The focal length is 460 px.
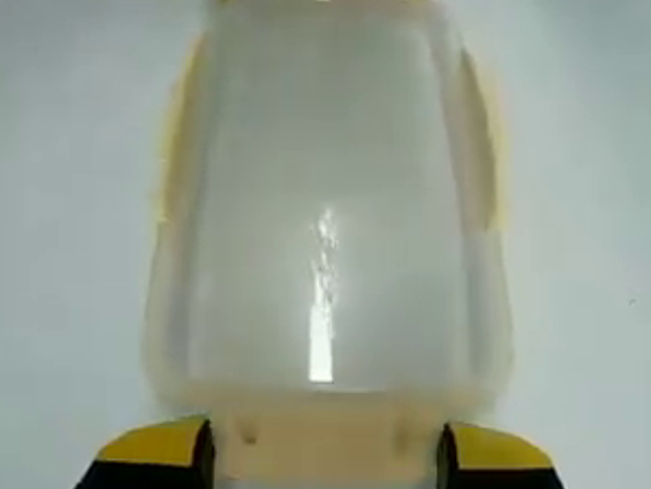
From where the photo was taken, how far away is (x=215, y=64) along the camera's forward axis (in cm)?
17.8

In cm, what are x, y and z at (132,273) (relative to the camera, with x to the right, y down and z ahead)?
(-6.4, 1.1, 14.4)

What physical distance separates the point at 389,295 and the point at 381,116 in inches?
2.75

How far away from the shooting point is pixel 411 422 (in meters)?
0.114

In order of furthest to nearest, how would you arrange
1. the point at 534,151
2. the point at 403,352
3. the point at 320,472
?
the point at 534,151 → the point at 403,352 → the point at 320,472

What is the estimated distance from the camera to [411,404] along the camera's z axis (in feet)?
0.395

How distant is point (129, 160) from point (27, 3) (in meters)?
0.164

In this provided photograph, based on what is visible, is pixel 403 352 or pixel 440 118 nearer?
pixel 403 352

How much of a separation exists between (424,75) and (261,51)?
7.0 cm

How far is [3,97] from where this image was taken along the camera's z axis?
0.179 meters

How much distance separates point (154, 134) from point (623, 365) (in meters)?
0.193

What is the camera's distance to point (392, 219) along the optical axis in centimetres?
15.2

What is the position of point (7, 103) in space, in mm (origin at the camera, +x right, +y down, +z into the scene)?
(-154, -64, 176)

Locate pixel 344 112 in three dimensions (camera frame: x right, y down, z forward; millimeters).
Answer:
(7, -50, 169)

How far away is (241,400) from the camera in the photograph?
0.394 feet

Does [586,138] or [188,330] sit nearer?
[188,330]

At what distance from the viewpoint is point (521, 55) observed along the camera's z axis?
184mm

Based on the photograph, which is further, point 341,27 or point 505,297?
point 341,27

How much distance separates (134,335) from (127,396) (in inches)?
0.79

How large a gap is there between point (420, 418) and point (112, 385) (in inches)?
3.66

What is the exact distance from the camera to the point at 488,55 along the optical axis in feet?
0.602

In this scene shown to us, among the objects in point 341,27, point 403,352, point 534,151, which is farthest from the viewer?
point 341,27

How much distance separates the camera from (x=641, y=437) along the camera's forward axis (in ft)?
0.394
